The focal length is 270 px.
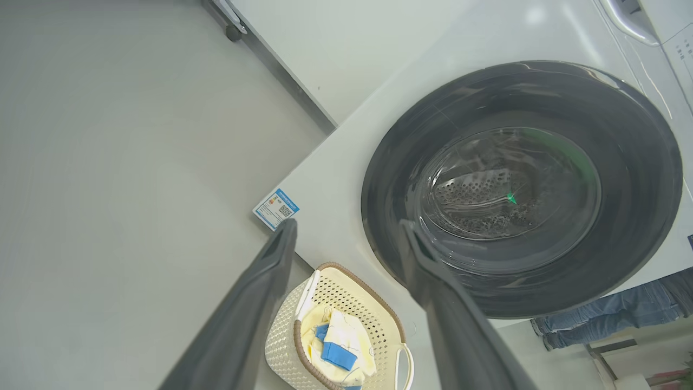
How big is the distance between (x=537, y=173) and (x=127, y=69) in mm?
906

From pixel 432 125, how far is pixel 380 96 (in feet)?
0.31

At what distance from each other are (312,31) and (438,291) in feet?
3.57

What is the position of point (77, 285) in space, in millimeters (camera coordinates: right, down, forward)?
(-380, 138, 363)

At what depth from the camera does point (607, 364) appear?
276.6cm

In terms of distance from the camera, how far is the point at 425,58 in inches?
15.30

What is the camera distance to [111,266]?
403 mm

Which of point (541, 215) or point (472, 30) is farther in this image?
point (541, 215)

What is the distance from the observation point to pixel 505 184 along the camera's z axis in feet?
1.61

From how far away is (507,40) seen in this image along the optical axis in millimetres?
350

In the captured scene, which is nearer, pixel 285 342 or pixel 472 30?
pixel 472 30

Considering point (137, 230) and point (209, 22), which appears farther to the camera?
point (209, 22)

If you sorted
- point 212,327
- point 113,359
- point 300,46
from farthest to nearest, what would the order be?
point 300,46
point 113,359
point 212,327

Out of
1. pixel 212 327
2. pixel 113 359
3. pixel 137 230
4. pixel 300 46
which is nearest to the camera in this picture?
pixel 212 327

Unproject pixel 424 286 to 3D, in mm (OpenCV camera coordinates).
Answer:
(24, 31, 83)

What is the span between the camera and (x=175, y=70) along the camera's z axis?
0.73 metres

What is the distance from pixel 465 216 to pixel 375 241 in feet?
0.63

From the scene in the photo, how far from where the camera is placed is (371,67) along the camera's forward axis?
966mm

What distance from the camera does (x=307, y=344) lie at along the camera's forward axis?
1.657 ft

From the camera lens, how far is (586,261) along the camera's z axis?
451mm

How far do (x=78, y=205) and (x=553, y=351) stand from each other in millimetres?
2718

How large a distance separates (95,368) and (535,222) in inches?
28.60

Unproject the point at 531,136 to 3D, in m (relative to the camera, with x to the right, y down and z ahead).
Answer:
(0.294, -0.083, 0.416)
